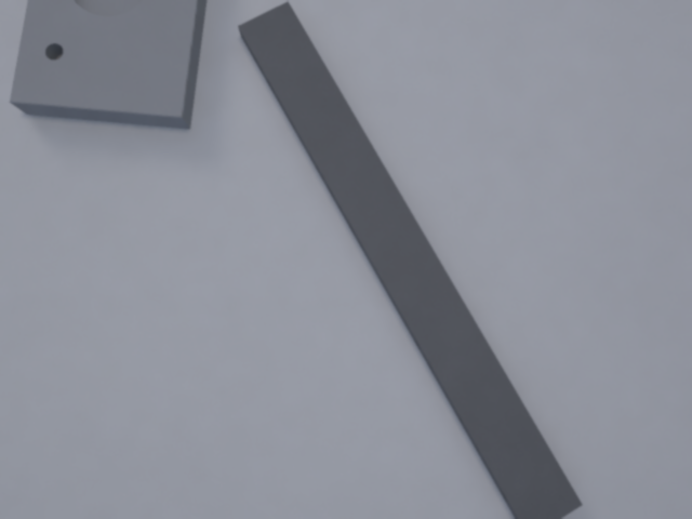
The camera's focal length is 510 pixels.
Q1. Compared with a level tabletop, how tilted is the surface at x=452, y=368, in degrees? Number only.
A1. 0

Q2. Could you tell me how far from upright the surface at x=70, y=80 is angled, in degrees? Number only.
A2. 90

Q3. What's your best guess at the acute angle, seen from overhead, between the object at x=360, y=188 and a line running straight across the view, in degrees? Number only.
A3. 61

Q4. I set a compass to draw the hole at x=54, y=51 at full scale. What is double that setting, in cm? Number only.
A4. 0.9

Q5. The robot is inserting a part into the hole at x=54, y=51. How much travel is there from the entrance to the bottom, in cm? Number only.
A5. 1.0

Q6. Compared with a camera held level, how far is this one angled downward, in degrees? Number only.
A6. 82

